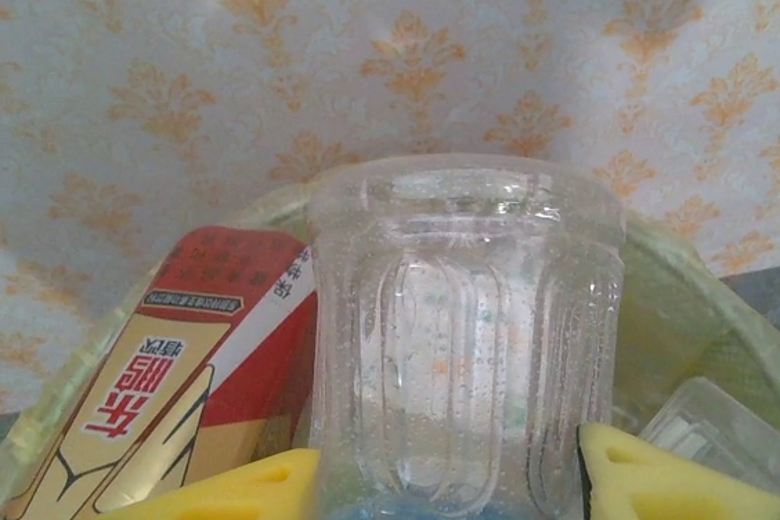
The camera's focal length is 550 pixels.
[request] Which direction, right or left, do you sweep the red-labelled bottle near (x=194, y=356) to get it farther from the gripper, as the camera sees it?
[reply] Left
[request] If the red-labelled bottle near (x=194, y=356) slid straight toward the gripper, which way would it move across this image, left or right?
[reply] Right
